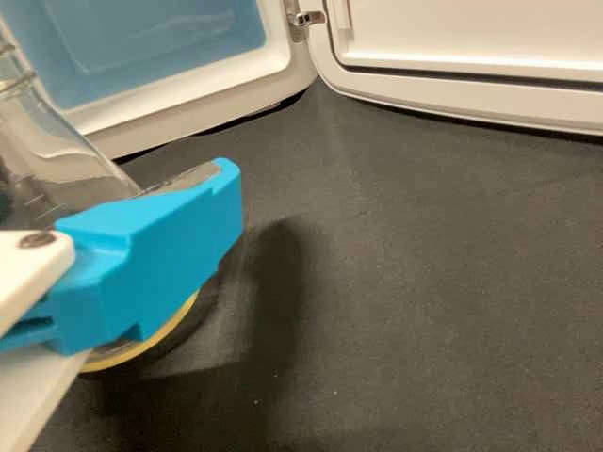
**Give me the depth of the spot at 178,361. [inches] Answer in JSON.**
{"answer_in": 6.3}

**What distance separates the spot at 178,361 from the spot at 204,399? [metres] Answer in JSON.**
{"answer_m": 0.023}

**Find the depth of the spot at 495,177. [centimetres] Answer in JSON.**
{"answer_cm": 21.4}

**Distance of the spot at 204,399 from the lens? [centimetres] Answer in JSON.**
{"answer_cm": 14.3}

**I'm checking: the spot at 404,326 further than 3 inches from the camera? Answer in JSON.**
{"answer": true}

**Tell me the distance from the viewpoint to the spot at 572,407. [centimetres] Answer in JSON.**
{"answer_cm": 11.5}

